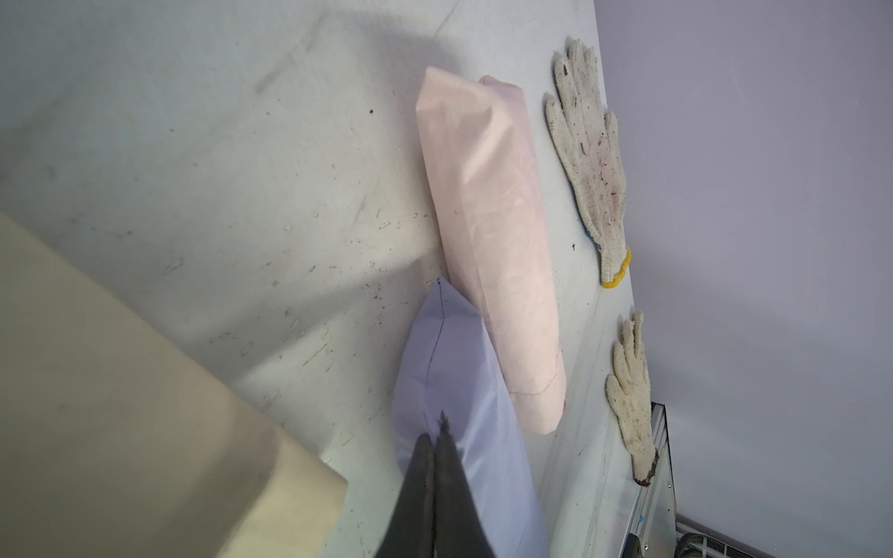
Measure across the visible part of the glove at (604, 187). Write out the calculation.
Real size ≈ 22.4 cm
Opposite edges: (559, 56), (629, 261)
Size in the image = √((629 - 559)² + (261 - 56)²) = 217 px
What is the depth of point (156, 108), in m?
0.091
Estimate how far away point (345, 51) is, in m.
0.130
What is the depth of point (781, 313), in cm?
38.9
